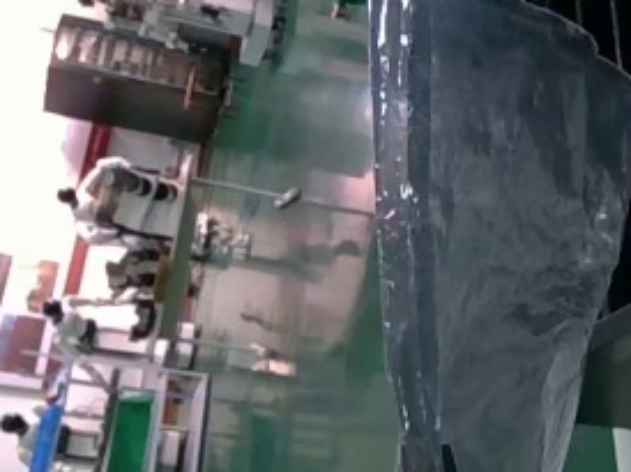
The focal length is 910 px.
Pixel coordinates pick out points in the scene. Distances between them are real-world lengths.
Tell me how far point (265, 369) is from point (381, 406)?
75.67 inches

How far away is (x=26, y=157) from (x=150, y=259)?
404.2 centimetres

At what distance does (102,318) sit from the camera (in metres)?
7.412

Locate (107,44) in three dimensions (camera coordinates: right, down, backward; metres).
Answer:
(-1.861, -1.721, -8.167)

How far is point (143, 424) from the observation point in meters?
6.843

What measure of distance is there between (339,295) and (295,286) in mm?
829

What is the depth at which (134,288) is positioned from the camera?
16.852 feet

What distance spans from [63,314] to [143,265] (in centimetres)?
245.4

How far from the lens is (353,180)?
446.9 centimetres

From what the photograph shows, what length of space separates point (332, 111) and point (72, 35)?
12.869ft

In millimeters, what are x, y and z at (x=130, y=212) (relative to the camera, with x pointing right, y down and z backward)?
(-990, -132, -4993)

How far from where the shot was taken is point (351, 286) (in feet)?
13.902

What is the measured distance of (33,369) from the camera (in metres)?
7.971

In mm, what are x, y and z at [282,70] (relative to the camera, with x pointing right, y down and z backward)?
(-238, -1214, -6584)

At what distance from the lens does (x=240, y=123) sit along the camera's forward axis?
7.893 metres

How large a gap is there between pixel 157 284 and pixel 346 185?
3.877 feet

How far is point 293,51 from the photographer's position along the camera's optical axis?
6357 millimetres

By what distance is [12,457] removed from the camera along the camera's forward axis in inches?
301.59
